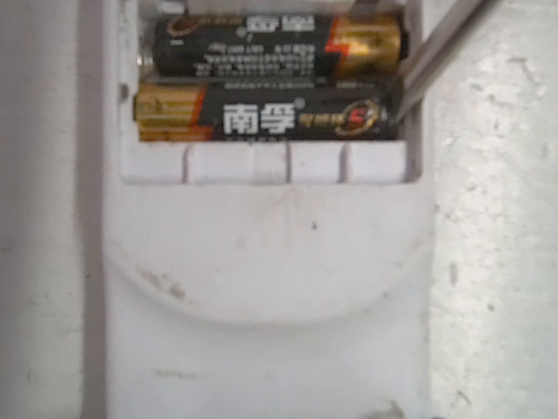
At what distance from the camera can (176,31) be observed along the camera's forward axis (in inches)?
3.28

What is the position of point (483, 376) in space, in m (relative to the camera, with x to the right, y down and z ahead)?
(0.040, 0.030, 0.106)

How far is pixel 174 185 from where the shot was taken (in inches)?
3.11

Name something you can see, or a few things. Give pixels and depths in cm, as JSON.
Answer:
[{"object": "white remote control", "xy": [265, 295], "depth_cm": 8.0}]

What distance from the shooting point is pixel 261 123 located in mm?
83

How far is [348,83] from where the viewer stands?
0.086 metres

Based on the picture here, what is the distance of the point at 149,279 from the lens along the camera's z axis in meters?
0.078

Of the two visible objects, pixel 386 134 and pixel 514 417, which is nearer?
pixel 386 134

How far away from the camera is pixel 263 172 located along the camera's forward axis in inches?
3.21

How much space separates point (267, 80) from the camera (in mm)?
85

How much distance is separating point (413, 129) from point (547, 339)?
0.168ft

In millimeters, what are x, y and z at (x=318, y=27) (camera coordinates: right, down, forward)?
(7, -29, 86)

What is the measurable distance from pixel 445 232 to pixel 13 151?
0.085m

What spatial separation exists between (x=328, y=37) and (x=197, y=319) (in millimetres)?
48

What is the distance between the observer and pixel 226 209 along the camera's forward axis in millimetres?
80

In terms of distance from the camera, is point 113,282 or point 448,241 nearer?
point 113,282

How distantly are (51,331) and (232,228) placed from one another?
45 millimetres

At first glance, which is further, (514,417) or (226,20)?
(514,417)
